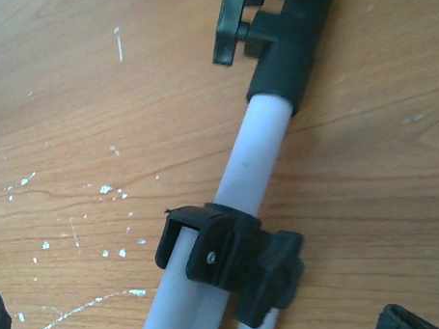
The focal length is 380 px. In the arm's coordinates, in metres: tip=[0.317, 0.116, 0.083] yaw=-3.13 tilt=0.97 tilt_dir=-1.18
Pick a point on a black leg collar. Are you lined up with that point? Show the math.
Black leg collar: at (226, 255)
Spot straight below the gripper: (244, 320)
Offset right in the image ≈ -0.004 m
Offset up in the image ≈ 0.021 m
Image right, in the arm's axes = (cos(yaw), sin(yaw)) = (cos(-3.13), sin(-3.13)) = (-1.000, -0.012)
Image up, in the arm's axes = (-sin(yaw), cos(yaw)) = (0.012, -1.000)
Move = offset right × image right + offset up × image up = -0.004 × (-1.000, -0.012) + 0.021 × (0.012, -1.000) = (0.004, -0.021) m
New position = tip + move = (0.317, 0.116) + (0.004, -0.021) = (0.321, 0.095) m
Length of the move = √(0.004² + (-0.021)²) = 0.021 m
Lined up (within 0.02 m)? 0.021 ≥ 0.02, so no
